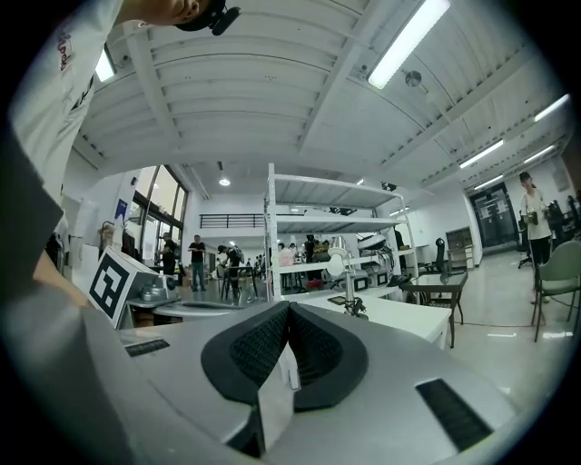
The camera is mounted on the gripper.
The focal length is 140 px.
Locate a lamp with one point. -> (349,288)
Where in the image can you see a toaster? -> toaster not found
